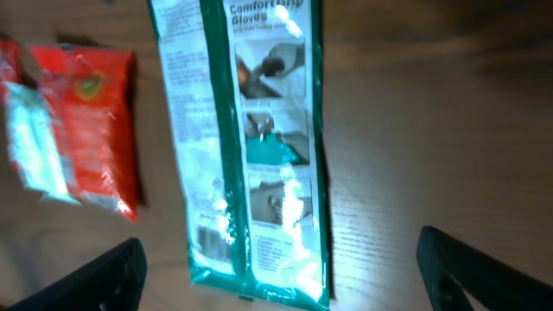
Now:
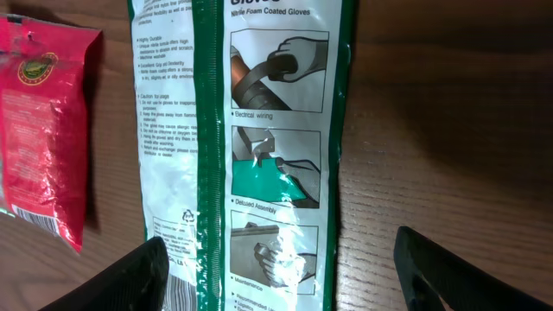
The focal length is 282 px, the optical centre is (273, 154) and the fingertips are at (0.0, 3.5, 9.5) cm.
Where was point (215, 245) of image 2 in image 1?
[239, 201]
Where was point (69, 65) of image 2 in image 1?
[113, 79]
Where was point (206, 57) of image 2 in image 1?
[218, 64]
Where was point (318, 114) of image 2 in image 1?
[303, 98]
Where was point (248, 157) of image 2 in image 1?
[256, 135]
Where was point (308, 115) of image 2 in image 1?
[295, 100]
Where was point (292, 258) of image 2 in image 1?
[294, 202]
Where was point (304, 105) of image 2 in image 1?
[292, 93]
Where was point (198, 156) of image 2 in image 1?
[219, 138]
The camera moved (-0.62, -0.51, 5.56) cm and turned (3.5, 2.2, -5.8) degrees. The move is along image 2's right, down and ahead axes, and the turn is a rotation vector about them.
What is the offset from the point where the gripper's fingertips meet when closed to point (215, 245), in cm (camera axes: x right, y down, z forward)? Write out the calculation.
In image 1: (239, 201)
Lens distortion: small
With the camera's turn undone = (239, 201) rotated by (-3.5, -2.2, 5.8) degrees = (222, 215)
Parallax in y = 215 - 245 = -30 px
Pixels from centre = 215 - 154 = 61 px
Depth = (focal length * move down - pixels from centre * move ahead) / parallax = (282 * (-0.51) - 61 * 5.56) / (-30) = (-143.82 - 339.16) / (-30) = -482.98 / (-30) = 16.1 cm
Right of the camera = (x - centre x) * depth / focal length = (215 - 273) * 16.1 / 282 = -3.3 cm
Down from the camera = (y - centre y) * depth / focal length = (245 - 154) * 16.1 / 282 = 5.2 cm
Offset = (right, down, depth) - fingertips = (-3.3, 5.2, 16.1) - (0.0, 3.5, 9.5) = (-3.3, 1.7, 6.6) cm
Between the fingers? no
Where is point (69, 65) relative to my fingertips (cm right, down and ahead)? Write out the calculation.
In image 1: (113, 79)
Lens distortion: small
With the camera's turn undone = (113, 79) rotated by (-3.5, -2.2, 5.8) degrees = (109, 79)
Parallax in x = 109 - 69 = 40 px
Pixels from centre = 109 - 273 = -164 px
Depth = (focal length * move right - pixels from centre * move ahead) / parallax = (282 * (-0.62) - (-164) * 5.56) / 40 = (-174.84 - (-911.84)) / 40 = 737 / 40 = 18.4 cm
Right of the camera: about -13.5 cm
Down from the camera: about -5.9 cm
Offset = (right, down, depth) - fingertips = (-13.5, -5.9, 18.4) - (0.0, 3.5, 9.5) = (-13.5, -9.4, 8.9) cm
Between the fingers? no
